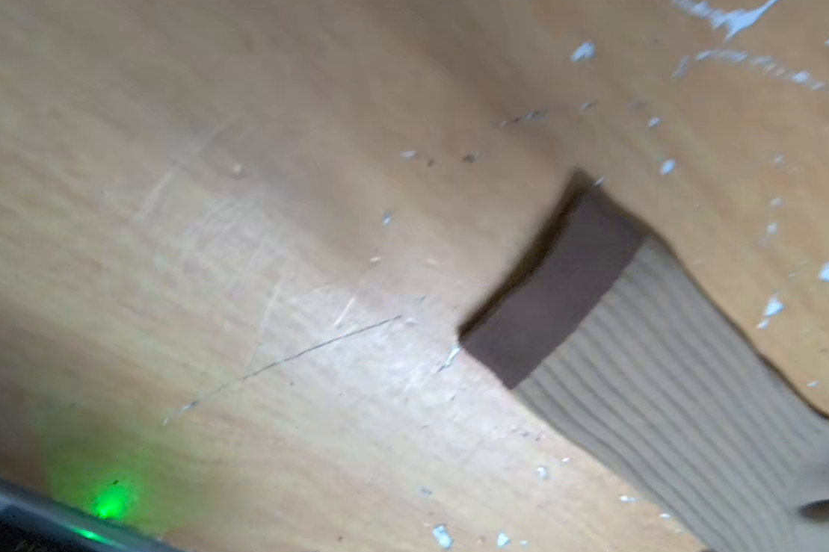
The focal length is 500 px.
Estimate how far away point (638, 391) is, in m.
0.201
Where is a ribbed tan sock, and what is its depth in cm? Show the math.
Position in the image: (605, 339)
Edges: (662, 506), (778, 373)
Size in pixels = sqrt((778 - 662)^2 + (506 - 373)^2) = 176 px
True size: about 7.3 cm
Distance from the camera = focal length * true size / size in pixels = 500 * 7.3 / 176 = 20.7 cm
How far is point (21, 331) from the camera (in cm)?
15.4
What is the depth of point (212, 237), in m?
0.154
